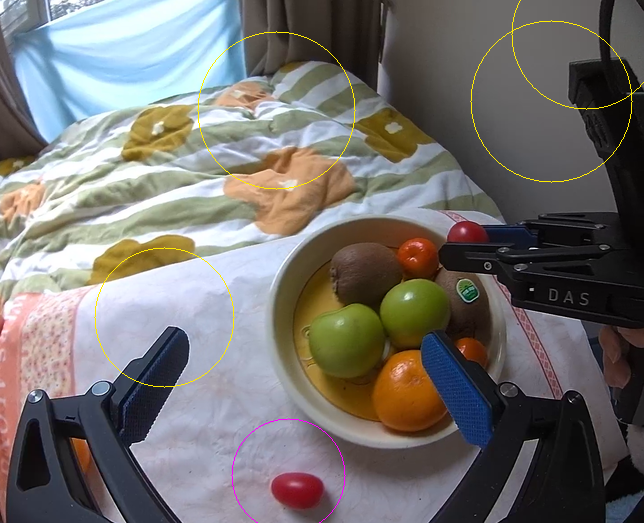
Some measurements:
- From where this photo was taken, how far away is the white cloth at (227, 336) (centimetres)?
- About 21.3cm
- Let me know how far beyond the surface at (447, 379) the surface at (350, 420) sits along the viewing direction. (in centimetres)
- About 8.0cm
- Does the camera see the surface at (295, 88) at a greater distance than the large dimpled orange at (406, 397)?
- Yep
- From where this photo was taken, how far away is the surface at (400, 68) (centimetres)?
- About 92.3cm
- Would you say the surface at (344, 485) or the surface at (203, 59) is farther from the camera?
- The surface at (203, 59)
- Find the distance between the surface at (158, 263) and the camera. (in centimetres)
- About 45.0cm
